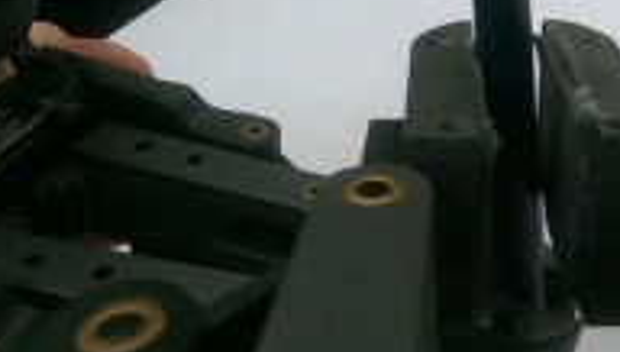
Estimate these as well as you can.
1. Measure the straight-line distance from the surface at <205, 195> to the surface at <159, 85>. Report lengths in cm.
3.1 centimeters
2. What's the z-distance of the surface at <159, 85> from the camera? Report lengths in cm.
15.6 centimeters
3. In this picture, how far from the camera is the surface at <353, 46>? Report lengths in cm.
35.8 centimeters
4. Say the depth of the surface at <334, 56>. Report lengths in cm.
35.9 centimeters
5. Please report the distance between the lens and the surface at <476, 311>. Report lengths in cm.
8.6 centimeters
